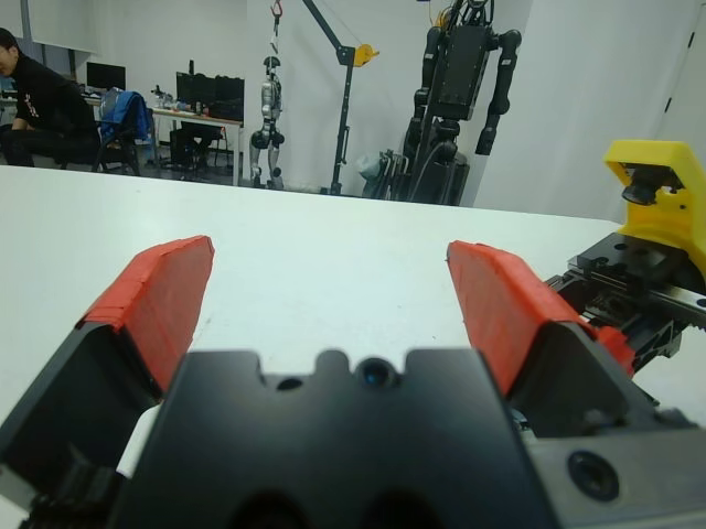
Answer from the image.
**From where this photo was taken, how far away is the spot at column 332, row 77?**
Relative to the camera, the spot at column 332, row 77 sits at a depth of 2.622 meters.

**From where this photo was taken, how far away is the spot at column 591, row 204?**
Relative to the camera, the spot at column 591, row 204 sits at a depth of 2.606 meters.

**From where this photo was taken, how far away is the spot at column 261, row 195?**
Relative to the camera, the spot at column 261, row 195 sits at a depth of 0.669 meters.

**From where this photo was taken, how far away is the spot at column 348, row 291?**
Relative to the camera, the spot at column 348, row 291 sits at a depth of 0.331 meters.

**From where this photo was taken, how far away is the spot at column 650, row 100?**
Relative to the camera, the spot at column 650, row 100 sits at a depth of 2.321 meters.

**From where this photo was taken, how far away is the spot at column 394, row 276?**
Relative to the camera, the spot at column 394, row 276 sits at a depth of 0.383 meters.

